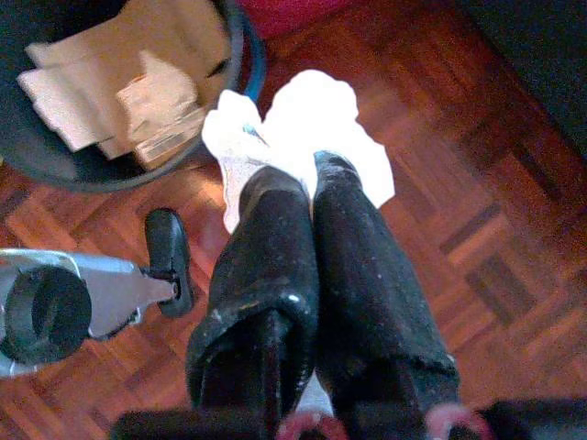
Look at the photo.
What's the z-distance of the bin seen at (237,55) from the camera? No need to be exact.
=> 0.40m
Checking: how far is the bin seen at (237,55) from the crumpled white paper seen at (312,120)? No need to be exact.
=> 0.34m
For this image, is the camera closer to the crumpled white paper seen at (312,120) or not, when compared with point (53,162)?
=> yes
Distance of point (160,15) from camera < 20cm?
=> no
